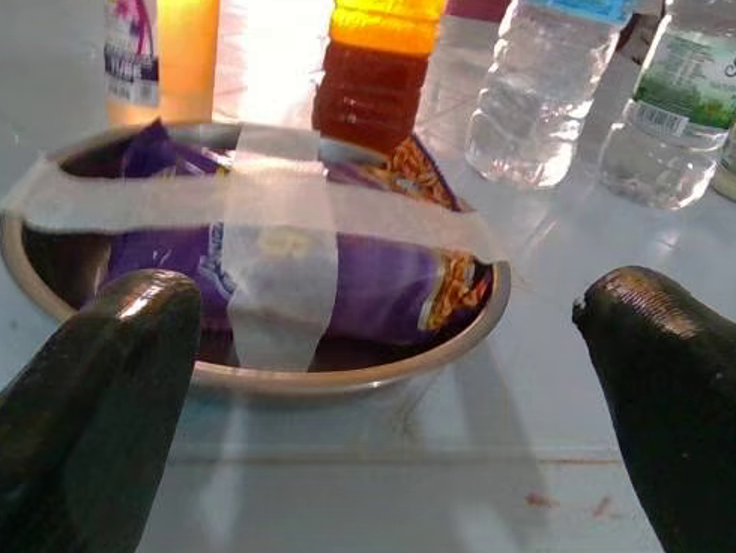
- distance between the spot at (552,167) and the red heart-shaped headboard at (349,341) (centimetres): no red heart-shaped headboard visible
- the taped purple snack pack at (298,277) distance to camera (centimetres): 17.0
